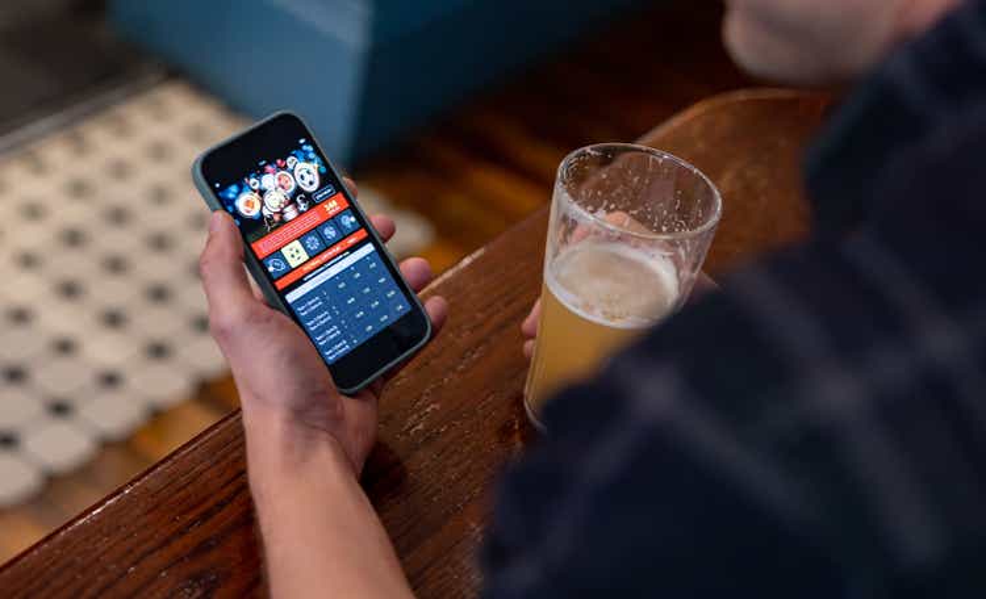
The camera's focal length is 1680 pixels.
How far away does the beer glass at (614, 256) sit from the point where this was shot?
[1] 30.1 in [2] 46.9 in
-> 1
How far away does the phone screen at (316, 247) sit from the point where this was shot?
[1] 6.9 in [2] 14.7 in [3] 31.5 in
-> 3
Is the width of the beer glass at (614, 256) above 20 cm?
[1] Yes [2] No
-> 2
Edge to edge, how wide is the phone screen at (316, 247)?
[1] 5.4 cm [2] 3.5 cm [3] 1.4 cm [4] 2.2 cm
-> 1
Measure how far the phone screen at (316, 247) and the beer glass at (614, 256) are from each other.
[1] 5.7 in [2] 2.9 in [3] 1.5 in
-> 1
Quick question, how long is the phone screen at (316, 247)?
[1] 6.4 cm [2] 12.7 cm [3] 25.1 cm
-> 2
